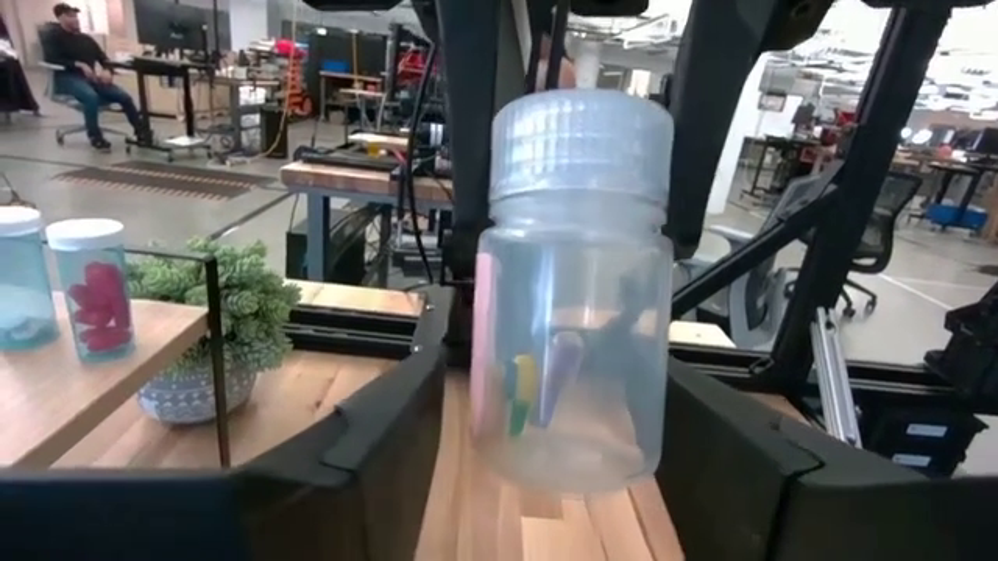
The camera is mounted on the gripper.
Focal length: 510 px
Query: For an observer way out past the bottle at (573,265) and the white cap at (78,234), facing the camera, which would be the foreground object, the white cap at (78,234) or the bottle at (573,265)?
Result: the white cap
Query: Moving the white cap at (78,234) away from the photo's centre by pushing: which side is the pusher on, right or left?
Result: right
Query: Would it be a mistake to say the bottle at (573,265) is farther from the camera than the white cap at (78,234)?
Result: yes
